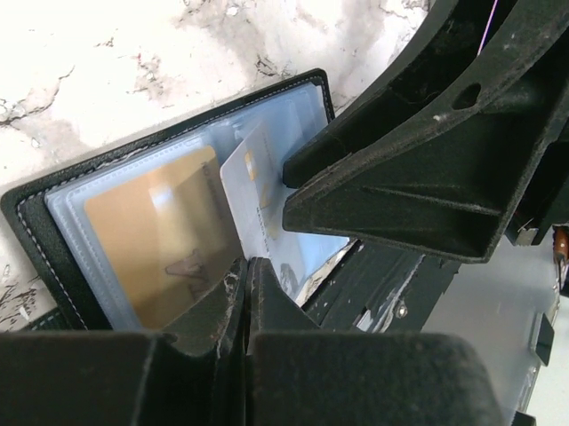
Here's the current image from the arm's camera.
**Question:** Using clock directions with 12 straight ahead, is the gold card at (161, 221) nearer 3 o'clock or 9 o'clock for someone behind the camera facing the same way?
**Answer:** 9 o'clock.

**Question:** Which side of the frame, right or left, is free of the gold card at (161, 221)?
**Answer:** Right.

